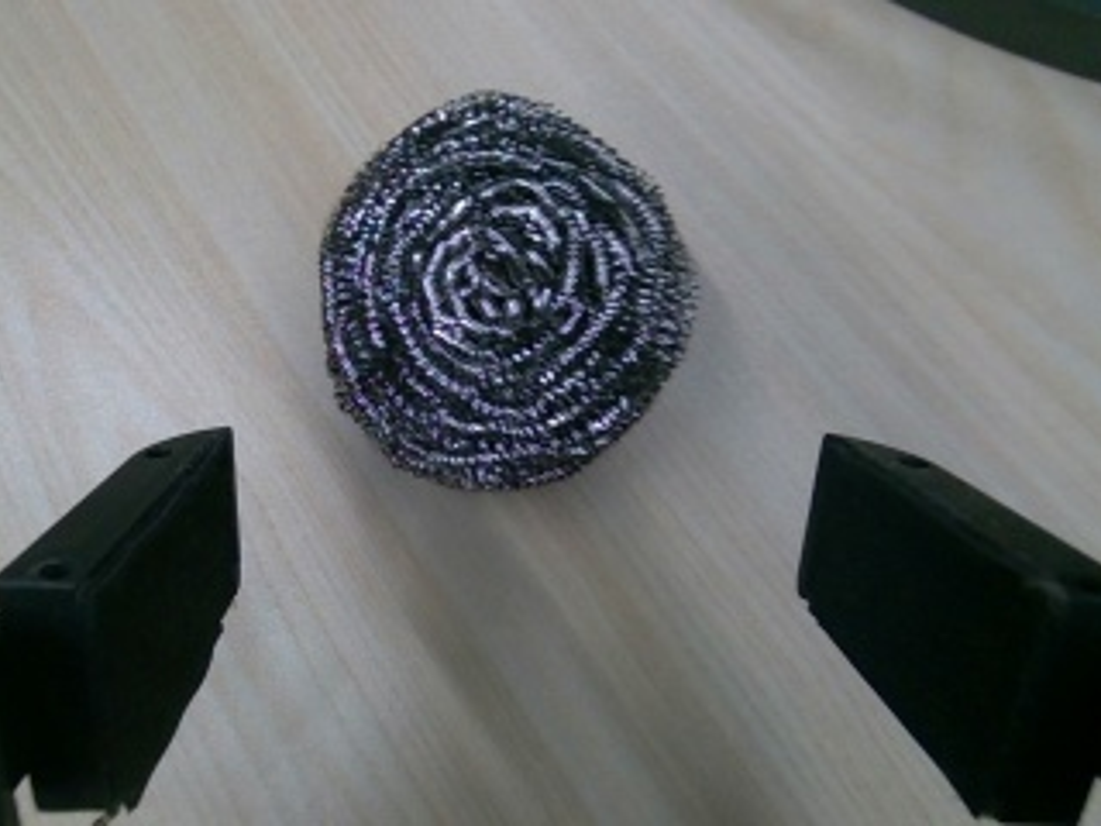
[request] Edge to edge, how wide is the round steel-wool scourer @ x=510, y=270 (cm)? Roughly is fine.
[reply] The round steel-wool scourer @ x=510, y=270: about 6 cm.
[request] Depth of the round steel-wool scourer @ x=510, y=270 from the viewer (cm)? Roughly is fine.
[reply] 11 cm from the camera.
